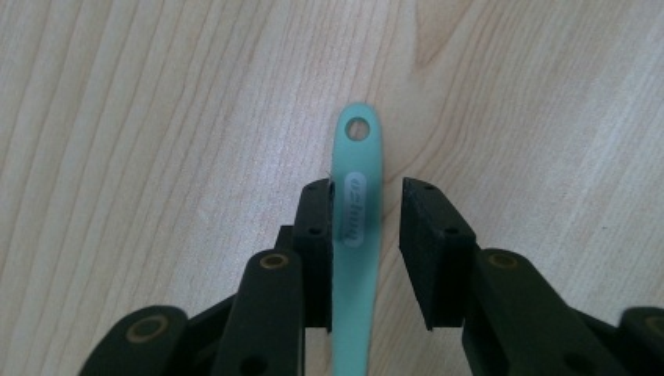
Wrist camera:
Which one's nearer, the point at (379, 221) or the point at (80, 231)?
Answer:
The point at (379, 221)
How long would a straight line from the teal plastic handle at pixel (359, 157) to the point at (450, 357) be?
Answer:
0.080 m
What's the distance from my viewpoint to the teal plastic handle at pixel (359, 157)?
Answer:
0.113 m
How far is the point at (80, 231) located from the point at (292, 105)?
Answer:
0.094 m
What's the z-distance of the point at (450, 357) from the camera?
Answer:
0.123 m
